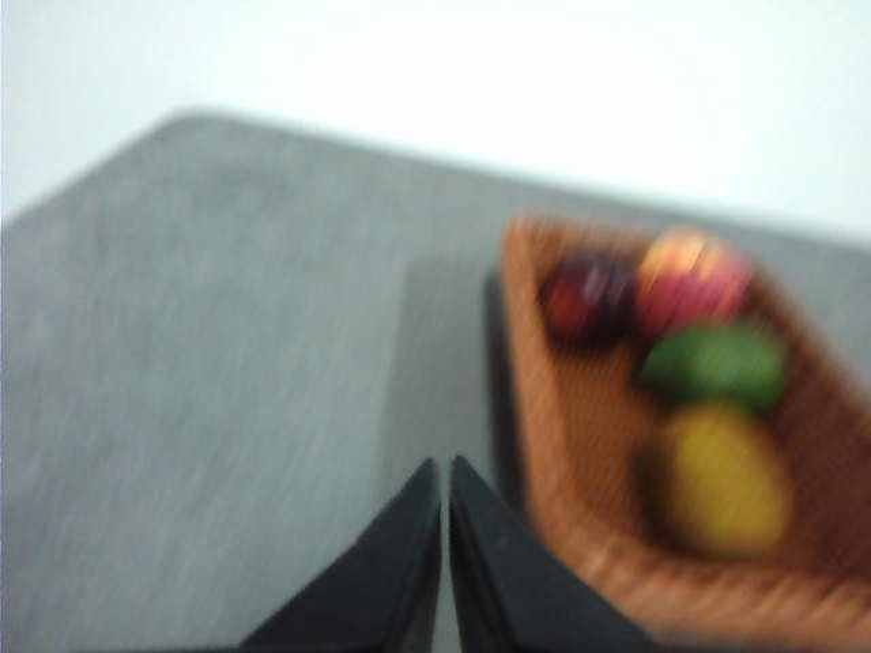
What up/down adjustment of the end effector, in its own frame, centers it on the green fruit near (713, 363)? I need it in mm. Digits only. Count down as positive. 69
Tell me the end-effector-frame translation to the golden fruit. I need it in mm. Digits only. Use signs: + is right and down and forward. 121, 87, 127
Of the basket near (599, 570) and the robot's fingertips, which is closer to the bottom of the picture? The basket near (599, 570).
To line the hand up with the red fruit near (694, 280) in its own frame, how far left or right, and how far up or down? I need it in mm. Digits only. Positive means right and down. 154, 37
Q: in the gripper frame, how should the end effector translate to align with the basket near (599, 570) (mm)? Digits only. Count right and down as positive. 51, 79
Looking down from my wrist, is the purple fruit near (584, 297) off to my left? No.
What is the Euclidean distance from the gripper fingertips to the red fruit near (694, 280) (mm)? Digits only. 309
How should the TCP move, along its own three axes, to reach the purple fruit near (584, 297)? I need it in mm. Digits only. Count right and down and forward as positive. 84, 44, 255
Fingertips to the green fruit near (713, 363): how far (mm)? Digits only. 267
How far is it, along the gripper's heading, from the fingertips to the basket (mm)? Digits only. 62
